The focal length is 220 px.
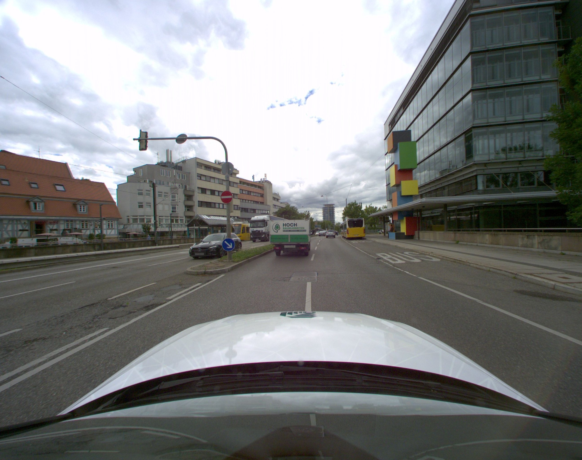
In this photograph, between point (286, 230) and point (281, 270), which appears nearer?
point (281, 270)

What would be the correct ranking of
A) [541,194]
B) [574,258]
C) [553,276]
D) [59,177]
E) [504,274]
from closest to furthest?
[553,276]
[504,274]
[574,258]
[541,194]
[59,177]

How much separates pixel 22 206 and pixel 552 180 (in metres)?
52.8

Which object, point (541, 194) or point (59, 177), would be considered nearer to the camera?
point (541, 194)

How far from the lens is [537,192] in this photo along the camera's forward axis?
52.8ft

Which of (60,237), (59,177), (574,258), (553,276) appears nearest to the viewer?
(553,276)

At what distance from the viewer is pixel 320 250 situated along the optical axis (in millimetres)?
16060

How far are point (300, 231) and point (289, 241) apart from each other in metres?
0.73

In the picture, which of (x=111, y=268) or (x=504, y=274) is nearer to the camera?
(x=504, y=274)

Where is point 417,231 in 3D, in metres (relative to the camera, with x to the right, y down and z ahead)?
(13.17, 0.27, 23.36)

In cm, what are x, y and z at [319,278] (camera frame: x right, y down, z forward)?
(79, 157, 697)

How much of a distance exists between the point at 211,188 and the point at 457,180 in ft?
196

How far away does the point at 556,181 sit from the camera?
10.5 m

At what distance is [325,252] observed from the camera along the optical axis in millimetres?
14614

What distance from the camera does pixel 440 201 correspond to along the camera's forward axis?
1681 centimetres

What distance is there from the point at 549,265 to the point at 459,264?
7.51 feet

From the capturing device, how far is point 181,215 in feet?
188

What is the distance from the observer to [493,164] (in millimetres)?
19390

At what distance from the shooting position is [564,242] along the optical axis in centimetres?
907

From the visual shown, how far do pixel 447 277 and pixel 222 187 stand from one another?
227ft

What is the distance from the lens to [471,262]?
8168mm

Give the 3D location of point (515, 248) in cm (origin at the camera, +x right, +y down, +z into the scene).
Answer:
(1150, 103, 1134)

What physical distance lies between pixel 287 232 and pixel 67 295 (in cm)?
812
